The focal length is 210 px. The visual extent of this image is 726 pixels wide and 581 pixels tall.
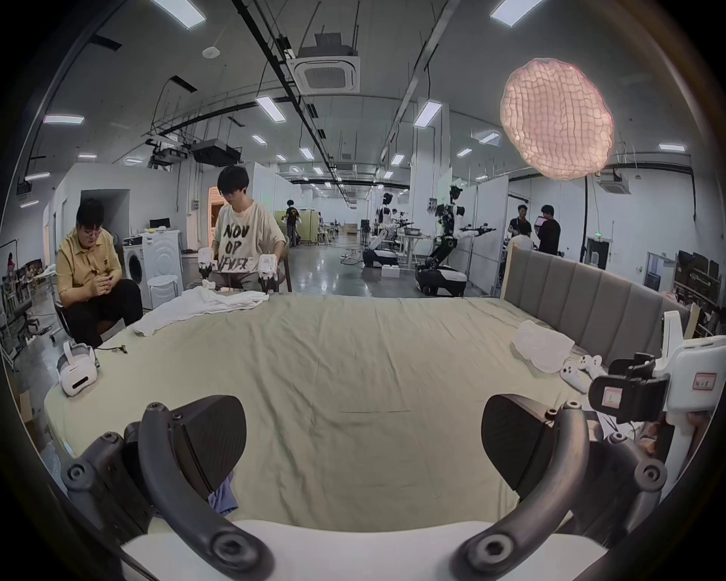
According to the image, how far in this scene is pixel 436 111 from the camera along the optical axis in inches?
123.30

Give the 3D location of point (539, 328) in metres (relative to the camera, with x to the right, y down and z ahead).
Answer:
(0.694, 0.147, 0.653)

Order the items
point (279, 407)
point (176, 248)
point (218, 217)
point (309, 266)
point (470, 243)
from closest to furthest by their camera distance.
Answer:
point (279, 407)
point (218, 217)
point (176, 248)
point (470, 243)
point (309, 266)

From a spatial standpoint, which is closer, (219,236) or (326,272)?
(219,236)

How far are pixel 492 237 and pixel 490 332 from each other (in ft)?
8.425

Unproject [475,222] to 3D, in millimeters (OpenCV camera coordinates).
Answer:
(1922, -1169, 3229)

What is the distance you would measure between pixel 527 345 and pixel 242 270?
160.1 centimetres

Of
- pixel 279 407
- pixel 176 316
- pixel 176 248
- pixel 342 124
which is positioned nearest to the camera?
pixel 279 407

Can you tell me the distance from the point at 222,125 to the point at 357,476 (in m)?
8.318

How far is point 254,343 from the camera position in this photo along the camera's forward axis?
62.8 centimetres

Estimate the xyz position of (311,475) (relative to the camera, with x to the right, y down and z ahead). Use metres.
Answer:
(-0.086, 0.303, 0.260)

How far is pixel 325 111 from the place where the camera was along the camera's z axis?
5309mm

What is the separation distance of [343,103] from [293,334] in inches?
287.89

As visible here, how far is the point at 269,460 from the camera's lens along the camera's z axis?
271 millimetres

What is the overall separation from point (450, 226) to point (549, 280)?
2.001 metres

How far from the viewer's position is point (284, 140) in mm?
5932

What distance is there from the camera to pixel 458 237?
8.513ft

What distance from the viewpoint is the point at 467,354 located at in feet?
2.103

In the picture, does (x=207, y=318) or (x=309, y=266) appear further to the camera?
(x=309, y=266)

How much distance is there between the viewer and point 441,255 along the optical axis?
2.815 metres

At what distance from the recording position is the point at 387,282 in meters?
3.402

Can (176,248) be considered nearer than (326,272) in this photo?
Yes

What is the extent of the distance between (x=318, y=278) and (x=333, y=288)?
565 mm
